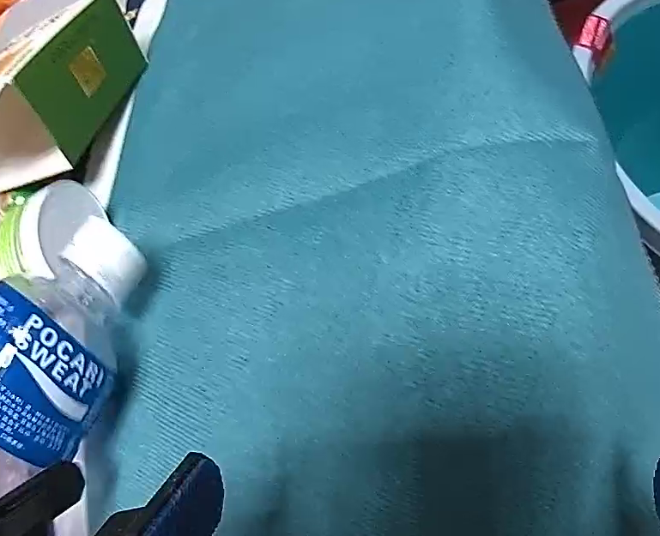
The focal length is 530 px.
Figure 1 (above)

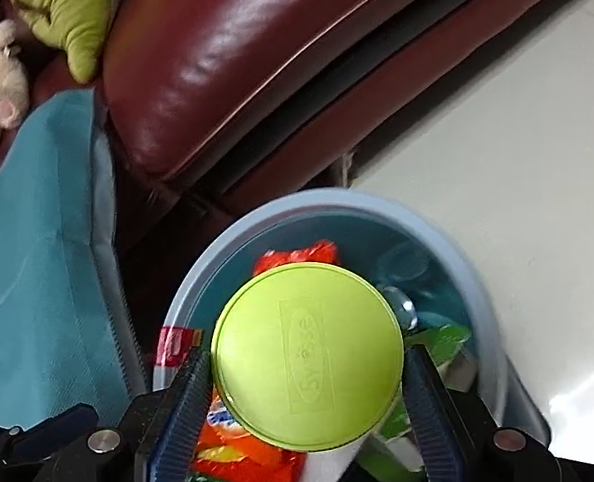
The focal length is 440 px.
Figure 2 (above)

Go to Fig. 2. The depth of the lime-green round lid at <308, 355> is 4.5 inches.
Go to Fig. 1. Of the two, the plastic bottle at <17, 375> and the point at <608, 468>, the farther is the plastic bottle at <17, 375>.
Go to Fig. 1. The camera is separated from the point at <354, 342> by 6.6 inches.
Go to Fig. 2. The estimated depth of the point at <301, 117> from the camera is 23.1 inches.
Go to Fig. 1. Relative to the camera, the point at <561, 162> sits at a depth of 6.5 inches.
